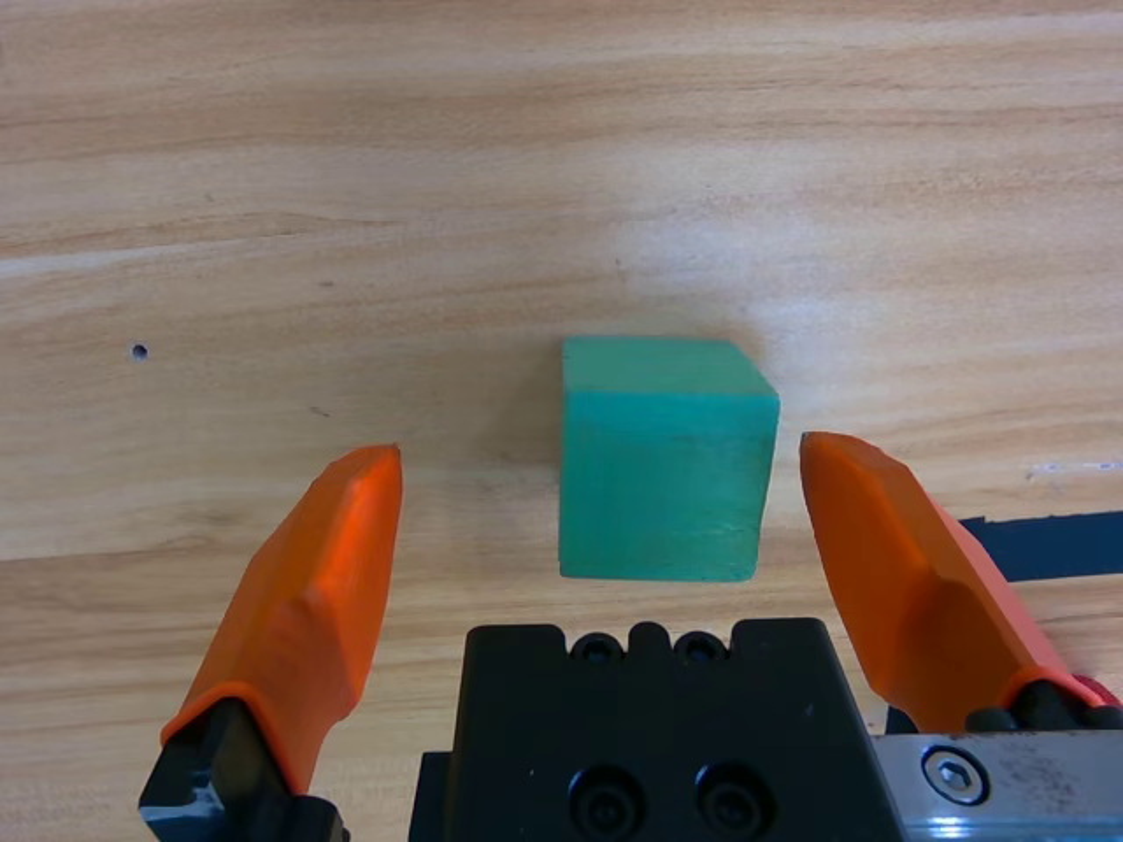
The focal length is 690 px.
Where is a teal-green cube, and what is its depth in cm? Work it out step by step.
Location: (672, 420)
Edges: (563, 456), (770, 461)
Span in the image = sqrt((770 - 563)^2 + (461 - 456)^2) = 207 px
Actual span ≈ 3.9 cm
Depth = focal length * actual span / span in the image = 690 * 3.9 / 207 = 13.0 cm
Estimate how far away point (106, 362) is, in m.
0.165
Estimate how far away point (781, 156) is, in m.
0.148
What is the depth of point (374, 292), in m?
0.159
